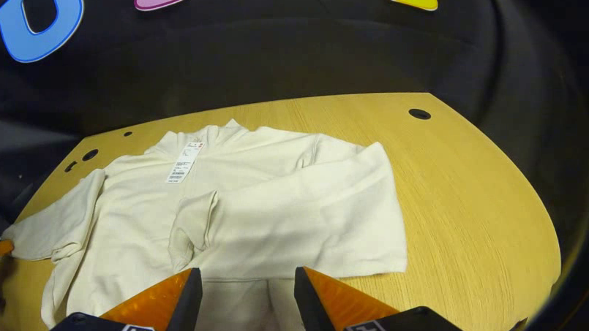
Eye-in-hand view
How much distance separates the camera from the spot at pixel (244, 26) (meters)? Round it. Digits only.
0.39
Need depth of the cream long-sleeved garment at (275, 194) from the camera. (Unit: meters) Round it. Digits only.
0.30
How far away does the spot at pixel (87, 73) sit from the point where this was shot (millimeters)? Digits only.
358
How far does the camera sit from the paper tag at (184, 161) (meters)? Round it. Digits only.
0.38
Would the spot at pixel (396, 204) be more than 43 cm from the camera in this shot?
No.
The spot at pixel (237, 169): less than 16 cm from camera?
No.
